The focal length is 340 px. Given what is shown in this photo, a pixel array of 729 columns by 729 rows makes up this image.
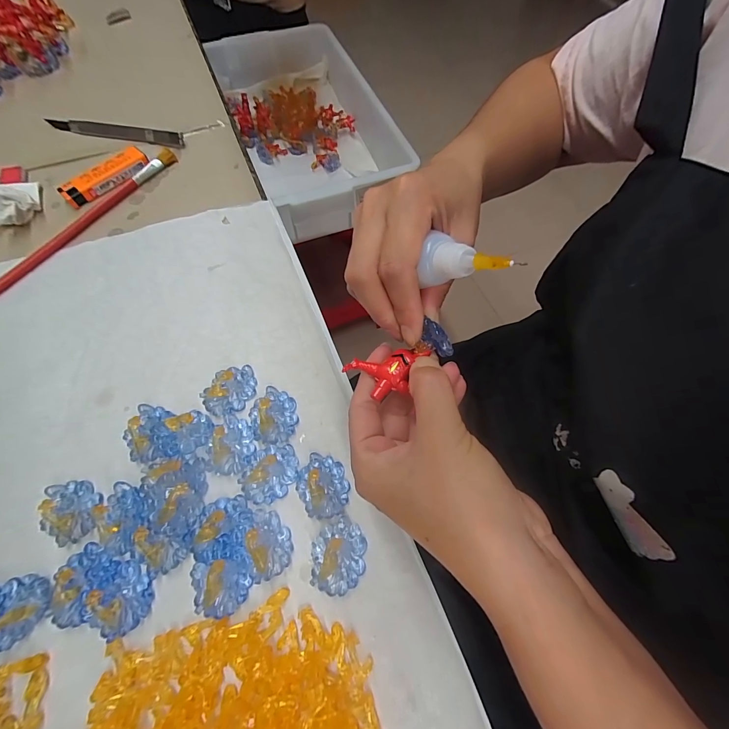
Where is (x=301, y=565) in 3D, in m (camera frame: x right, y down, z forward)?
(-0.036, 0.116, 0.196)

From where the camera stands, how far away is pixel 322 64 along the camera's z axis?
29.01 inches

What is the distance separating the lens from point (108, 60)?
0.425 meters

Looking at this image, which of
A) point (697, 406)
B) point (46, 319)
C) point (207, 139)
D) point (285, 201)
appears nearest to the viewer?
point (697, 406)

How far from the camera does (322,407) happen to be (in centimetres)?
23.4

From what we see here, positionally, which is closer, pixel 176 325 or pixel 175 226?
pixel 176 325

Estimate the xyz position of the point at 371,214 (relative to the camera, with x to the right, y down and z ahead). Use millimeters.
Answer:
(3, -75, 171)

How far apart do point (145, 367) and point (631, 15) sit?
1.319ft

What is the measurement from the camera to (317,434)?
0.745 ft

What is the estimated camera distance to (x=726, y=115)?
16.6cm

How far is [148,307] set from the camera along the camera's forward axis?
0.868 ft

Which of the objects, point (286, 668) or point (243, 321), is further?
point (243, 321)

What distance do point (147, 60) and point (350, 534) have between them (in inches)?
23.45

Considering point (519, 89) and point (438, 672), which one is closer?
point (438, 672)

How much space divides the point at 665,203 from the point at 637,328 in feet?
0.214

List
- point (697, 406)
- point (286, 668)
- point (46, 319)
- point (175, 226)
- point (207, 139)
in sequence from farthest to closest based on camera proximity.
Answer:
point (207, 139) → point (175, 226) → point (46, 319) → point (286, 668) → point (697, 406)

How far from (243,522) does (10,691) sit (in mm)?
133

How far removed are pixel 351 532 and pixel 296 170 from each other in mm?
699

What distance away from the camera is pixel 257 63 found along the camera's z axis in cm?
72.8

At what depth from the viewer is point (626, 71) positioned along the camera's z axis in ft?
0.736

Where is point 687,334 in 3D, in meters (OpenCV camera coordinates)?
(0.148, -0.014, 0.156)

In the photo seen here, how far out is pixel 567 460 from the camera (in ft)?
0.737

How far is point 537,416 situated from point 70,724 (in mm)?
319
